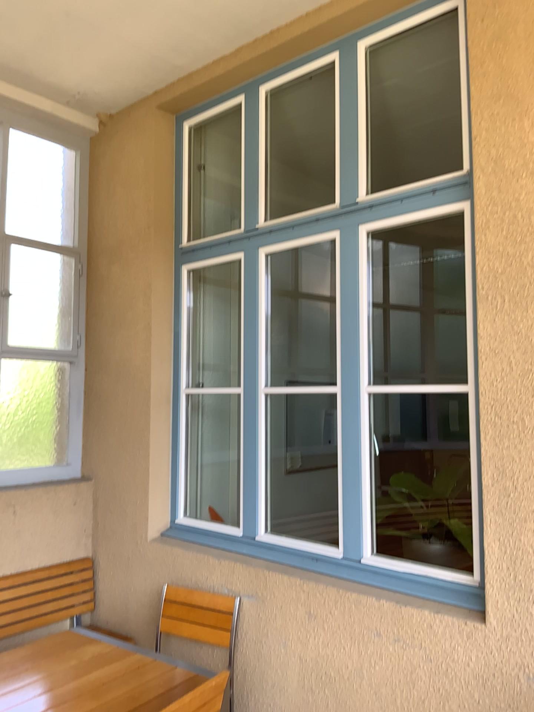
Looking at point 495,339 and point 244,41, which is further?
point 244,41

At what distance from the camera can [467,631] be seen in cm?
215

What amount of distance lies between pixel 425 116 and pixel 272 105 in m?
0.96

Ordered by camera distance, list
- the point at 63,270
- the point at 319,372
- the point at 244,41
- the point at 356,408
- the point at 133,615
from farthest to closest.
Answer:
the point at 319,372, the point at 63,270, the point at 133,615, the point at 244,41, the point at 356,408

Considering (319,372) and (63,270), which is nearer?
(63,270)

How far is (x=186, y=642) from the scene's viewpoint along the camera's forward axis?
3033 mm

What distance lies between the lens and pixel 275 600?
272 cm

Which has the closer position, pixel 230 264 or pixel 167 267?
pixel 167 267

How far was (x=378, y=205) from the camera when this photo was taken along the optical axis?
2.66 m

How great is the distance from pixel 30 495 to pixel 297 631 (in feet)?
5.66

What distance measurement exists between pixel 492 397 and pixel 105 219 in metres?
2.70

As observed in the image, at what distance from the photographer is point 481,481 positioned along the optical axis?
6.91ft

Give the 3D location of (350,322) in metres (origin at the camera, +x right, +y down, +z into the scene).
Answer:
(0.38, -0.12, 2.69)

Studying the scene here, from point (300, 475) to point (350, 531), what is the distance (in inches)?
75.2

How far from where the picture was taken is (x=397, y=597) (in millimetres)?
2363

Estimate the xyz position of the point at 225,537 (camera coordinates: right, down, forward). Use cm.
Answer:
(-21, 98, 308)

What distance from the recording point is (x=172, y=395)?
3439mm

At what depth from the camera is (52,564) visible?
3.44 m

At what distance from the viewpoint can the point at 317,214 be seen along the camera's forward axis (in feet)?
9.39

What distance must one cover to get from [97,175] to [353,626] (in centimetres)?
310

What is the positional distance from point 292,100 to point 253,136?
17.9 inches

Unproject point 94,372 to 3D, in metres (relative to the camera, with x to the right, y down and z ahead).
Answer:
(-1.08, 0.15, 3.75)

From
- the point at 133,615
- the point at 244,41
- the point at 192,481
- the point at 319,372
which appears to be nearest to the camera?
the point at 244,41
